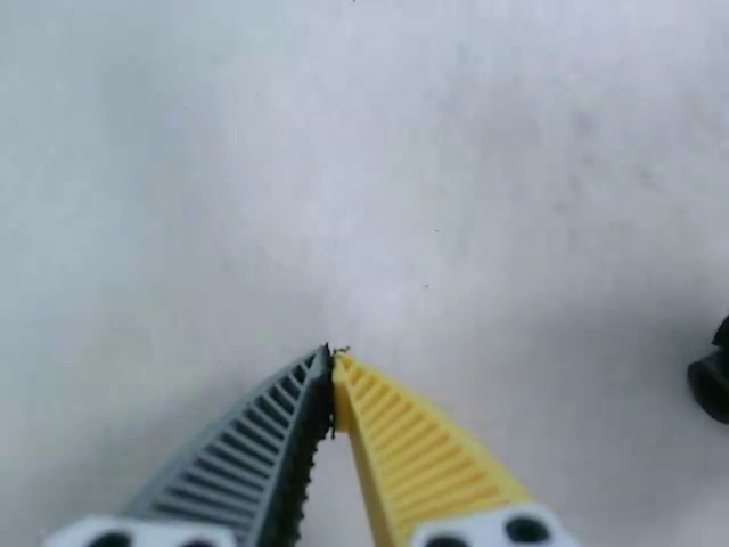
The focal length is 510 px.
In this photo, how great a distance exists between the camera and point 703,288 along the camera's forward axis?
15.8 cm

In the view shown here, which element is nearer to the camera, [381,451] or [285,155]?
[381,451]

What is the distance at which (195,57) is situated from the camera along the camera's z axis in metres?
0.18

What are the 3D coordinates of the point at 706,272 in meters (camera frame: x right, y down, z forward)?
(0.105, -0.001, 0.159)

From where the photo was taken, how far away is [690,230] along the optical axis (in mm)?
163

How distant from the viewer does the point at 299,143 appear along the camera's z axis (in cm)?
17.5

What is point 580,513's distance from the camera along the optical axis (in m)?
0.14

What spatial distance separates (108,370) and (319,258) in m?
0.07

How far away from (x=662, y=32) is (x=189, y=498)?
0.21 meters

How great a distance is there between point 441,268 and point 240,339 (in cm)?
6.6

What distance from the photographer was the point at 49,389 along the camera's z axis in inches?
6.16

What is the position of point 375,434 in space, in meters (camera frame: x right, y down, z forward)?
(0.002, 0.031, 0.101)

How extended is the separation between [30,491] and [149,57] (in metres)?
0.15

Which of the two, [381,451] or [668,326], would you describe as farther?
[668,326]

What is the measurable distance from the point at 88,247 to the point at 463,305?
12.2cm

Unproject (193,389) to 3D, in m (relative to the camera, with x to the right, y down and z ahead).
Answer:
(-0.052, 0.034, 0.155)

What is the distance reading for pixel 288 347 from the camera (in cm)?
15.7

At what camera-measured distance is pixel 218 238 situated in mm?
167

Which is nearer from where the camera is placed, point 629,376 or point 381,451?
point 381,451

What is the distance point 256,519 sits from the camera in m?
0.08

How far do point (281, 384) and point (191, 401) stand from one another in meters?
0.05
